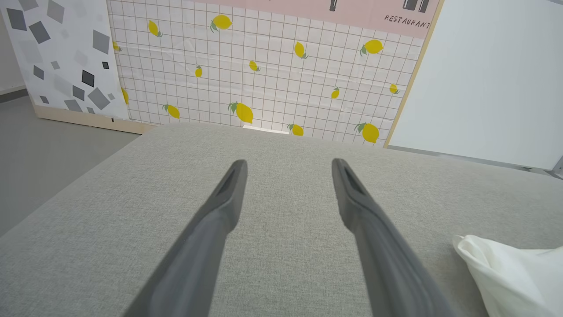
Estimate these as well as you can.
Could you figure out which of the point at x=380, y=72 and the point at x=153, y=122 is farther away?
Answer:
the point at x=153, y=122
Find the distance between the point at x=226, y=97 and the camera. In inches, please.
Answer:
roughly 37.2 inches
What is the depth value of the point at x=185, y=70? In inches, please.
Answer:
roughly 35.3 inches
